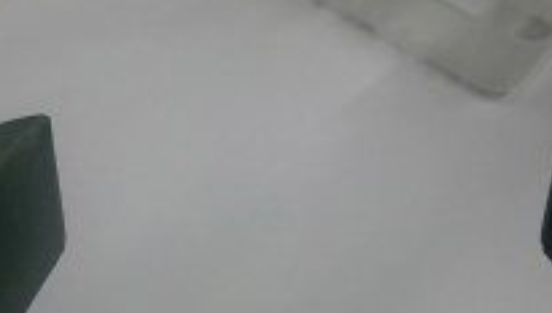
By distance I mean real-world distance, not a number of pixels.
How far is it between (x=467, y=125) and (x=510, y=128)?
0.096 feet

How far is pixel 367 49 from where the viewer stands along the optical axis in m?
0.413

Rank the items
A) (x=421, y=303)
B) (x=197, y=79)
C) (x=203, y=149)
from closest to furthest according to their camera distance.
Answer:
(x=421, y=303)
(x=203, y=149)
(x=197, y=79)

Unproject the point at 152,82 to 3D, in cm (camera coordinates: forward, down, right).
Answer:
(36.0, -4.6, -7.7)

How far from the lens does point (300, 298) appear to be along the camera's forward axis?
275 millimetres

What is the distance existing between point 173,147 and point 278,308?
0.365 ft

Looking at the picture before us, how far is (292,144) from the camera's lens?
1.118 feet

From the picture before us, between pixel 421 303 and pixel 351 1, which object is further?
pixel 351 1

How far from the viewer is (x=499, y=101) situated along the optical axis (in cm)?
39.5

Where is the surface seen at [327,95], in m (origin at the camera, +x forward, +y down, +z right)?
(0.375, -0.039, 0.033)

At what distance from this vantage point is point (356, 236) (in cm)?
30.4

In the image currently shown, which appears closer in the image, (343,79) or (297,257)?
(297,257)

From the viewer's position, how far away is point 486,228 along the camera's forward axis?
321mm

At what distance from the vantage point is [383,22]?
413 millimetres

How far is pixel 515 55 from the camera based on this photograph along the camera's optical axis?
36.6 centimetres

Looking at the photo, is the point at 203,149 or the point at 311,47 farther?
the point at 311,47

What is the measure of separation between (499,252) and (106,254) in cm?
20.2

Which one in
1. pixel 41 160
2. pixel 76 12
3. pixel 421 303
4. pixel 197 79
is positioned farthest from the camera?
pixel 76 12

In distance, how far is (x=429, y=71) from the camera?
40.7 cm

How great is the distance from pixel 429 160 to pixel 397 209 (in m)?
0.047

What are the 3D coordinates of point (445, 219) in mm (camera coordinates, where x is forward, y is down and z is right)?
(320, 35, 93)

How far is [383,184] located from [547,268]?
9.6 centimetres

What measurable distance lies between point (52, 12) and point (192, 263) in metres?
0.218
